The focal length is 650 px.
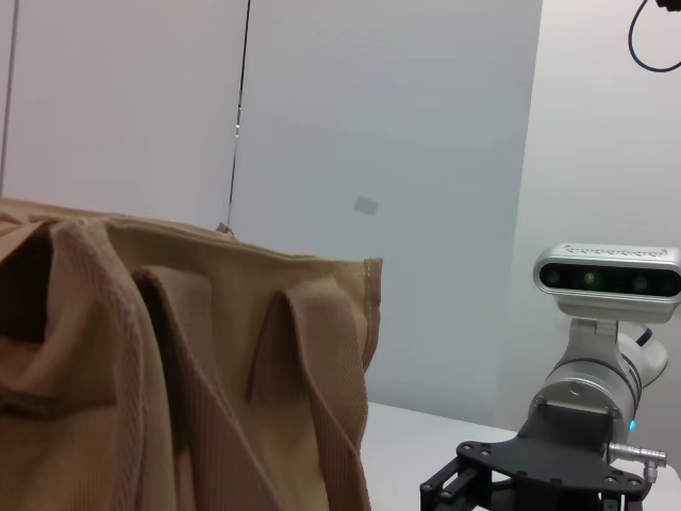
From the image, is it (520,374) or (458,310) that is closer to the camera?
(458,310)

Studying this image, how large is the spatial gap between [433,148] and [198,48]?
32.6 cm

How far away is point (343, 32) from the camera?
88.6 centimetres

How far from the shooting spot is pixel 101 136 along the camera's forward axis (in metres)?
0.673

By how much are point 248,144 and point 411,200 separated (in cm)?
25.1

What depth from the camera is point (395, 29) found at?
2.838ft

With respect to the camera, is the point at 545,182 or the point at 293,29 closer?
the point at 293,29

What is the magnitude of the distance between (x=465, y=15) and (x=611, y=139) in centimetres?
75.6

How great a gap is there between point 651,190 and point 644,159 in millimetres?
70

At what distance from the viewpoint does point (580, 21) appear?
147.5cm

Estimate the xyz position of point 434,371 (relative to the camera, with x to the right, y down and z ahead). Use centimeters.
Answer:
(13.6, 15.2, 87.4)

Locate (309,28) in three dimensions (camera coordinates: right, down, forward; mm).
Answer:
(-33, -318, 899)

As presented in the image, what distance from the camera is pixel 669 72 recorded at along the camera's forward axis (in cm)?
142.4

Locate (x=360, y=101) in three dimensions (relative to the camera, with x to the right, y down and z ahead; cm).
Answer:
(3.6, -21.4, 88.5)

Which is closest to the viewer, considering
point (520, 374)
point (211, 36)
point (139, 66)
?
point (139, 66)

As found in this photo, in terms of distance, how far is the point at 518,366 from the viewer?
4.611ft

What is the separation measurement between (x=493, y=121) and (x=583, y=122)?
2.461 feet

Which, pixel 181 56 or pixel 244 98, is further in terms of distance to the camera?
pixel 244 98

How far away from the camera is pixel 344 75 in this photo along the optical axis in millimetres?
889

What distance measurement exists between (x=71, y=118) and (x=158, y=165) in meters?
0.148

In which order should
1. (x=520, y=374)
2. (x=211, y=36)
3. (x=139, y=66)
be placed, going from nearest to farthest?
(x=139, y=66), (x=211, y=36), (x=520, y=374)

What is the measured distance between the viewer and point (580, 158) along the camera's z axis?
1.477 metres

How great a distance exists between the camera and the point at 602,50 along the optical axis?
1.458 m
